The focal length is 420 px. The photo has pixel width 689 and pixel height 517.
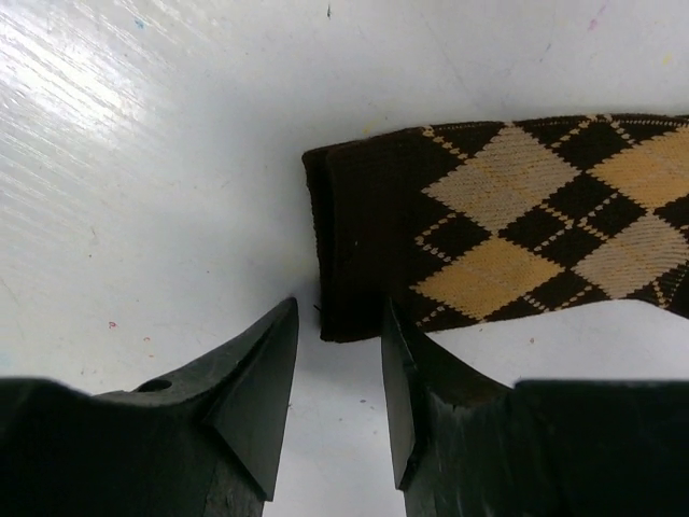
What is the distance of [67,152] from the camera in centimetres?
11.0

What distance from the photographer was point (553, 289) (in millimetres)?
156

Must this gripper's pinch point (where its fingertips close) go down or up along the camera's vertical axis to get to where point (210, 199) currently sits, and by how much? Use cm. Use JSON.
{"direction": "up", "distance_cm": 3.5}

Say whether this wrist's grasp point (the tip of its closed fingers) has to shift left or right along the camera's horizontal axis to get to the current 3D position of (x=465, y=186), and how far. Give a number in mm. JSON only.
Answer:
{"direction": "right", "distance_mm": 40}

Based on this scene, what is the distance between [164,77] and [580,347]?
195 millimetres

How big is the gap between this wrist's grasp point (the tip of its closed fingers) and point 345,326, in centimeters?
0.7

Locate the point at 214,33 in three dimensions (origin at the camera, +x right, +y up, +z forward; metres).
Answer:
(-0.035, 0.056, 0.105)

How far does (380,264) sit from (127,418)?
10.1cm

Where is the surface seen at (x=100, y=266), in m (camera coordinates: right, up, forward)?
(-0.077, -0.003, 0.127)

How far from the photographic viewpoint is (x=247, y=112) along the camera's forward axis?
0.12 metres

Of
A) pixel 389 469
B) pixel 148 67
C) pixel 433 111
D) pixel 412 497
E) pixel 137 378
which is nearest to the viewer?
pixel 412 497

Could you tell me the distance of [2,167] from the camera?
0.357ft

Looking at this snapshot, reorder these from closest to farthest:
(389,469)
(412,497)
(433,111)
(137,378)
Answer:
(412,497)
(433,111)
(137,378)
(389,469)

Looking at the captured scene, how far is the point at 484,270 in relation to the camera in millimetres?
147

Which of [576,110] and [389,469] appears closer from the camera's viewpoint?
[576,110]

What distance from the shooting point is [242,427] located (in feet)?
0.26

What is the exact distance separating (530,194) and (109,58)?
124mm

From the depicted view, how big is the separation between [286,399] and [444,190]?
8.0cm

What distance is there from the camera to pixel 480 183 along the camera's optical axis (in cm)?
13.0

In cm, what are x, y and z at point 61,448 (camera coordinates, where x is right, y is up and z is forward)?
(-2.6, -1.7, 3.7)

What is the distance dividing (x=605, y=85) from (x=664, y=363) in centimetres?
15.6

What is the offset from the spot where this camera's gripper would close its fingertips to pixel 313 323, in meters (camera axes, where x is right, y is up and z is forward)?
(-0.009, -0.006, 0.005)

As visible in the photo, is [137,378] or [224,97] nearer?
[224,97]

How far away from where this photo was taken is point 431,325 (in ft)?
0.52

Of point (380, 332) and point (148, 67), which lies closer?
point (148, 67)

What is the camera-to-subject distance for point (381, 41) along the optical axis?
114 millimetres
